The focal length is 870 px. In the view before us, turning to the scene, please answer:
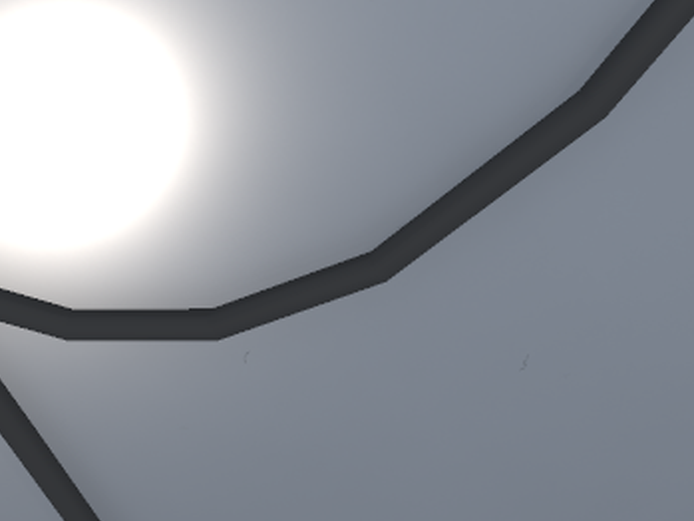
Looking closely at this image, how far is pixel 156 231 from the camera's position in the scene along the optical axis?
164mm

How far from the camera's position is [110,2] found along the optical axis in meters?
0.145

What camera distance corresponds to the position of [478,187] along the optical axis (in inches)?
5.79

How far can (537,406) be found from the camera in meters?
0.175

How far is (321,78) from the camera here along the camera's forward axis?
0.147 metres

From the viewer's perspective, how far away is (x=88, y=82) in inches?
5.98
